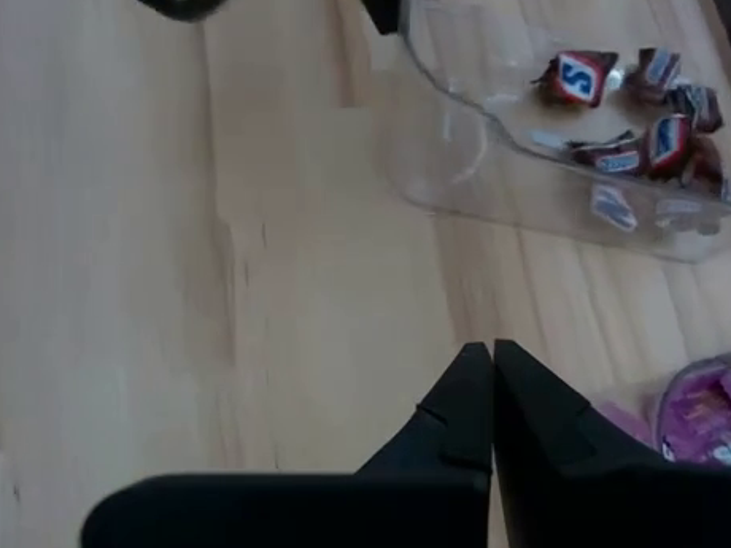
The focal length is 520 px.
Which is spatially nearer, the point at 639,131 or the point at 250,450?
the point at 250,450

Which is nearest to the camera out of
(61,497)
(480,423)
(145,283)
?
(480,423)

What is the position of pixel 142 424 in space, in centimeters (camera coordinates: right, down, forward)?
(-9.7, 6.6, 23.9)

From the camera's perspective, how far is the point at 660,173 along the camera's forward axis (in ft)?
0.99

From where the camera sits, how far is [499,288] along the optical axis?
284mm

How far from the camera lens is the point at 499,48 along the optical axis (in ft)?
1.09

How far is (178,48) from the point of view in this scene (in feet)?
0.97

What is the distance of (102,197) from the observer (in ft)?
0.87

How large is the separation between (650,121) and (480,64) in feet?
0.41

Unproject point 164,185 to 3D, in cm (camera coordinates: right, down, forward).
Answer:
(-9.9, -4.5, 27.3)

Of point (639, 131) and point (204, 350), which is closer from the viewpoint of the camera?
point (204, 350)

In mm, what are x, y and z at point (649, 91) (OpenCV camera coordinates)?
(193, -125, 330)

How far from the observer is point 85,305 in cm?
25.1

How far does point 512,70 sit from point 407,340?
19.4 cm

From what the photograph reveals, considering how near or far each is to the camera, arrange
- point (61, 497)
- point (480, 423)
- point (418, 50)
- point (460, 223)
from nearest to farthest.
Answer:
point (480, 423) < point (61, 497) < point (460, 223) < point (418, 50)

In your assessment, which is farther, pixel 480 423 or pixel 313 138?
pixel 313 138

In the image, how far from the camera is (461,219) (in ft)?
0.96

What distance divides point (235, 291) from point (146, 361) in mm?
50

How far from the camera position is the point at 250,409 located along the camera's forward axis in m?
0.25

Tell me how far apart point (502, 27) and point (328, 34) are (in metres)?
0.12

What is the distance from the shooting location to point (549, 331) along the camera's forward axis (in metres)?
0.28

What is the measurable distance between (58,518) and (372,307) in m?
0.16

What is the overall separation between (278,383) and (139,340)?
66 millimetres
